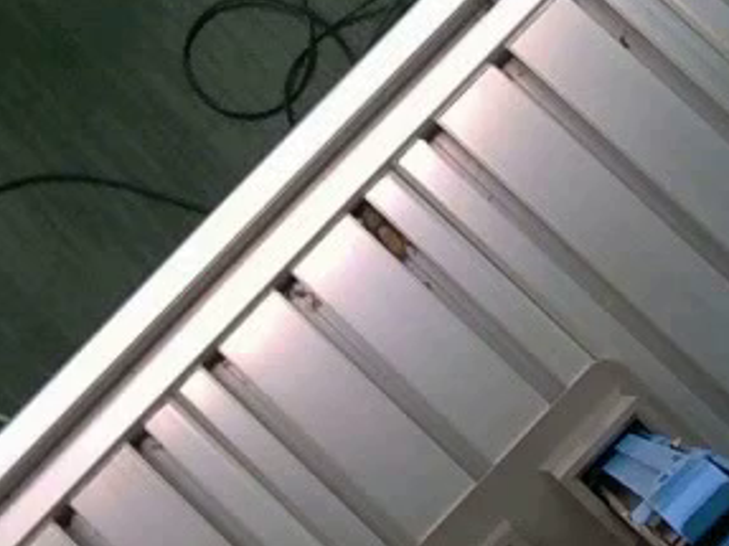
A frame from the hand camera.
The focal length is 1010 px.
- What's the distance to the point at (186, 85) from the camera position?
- It's roughly 120.6cm from the lens.
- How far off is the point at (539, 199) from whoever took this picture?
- Looks like 37.6cm.
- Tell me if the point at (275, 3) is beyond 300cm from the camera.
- Nope.
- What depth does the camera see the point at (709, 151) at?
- Approximately 37.2cm.
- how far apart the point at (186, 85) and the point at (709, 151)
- I'd say 91.5cm.
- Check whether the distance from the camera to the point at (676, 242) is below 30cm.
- Nope.
